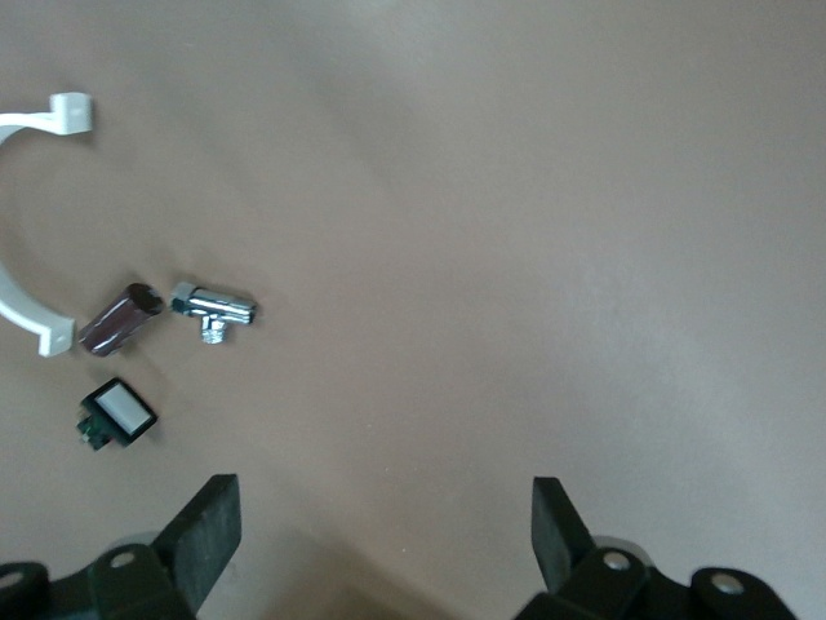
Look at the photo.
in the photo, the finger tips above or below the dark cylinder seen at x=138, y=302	below
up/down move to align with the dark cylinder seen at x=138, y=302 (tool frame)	0.054 m up
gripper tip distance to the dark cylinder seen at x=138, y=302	0.290 m
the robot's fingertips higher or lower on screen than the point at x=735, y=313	lower
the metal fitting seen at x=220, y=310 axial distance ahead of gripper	0.206 m
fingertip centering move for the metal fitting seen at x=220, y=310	0.134 m to the left, 0.048 m up
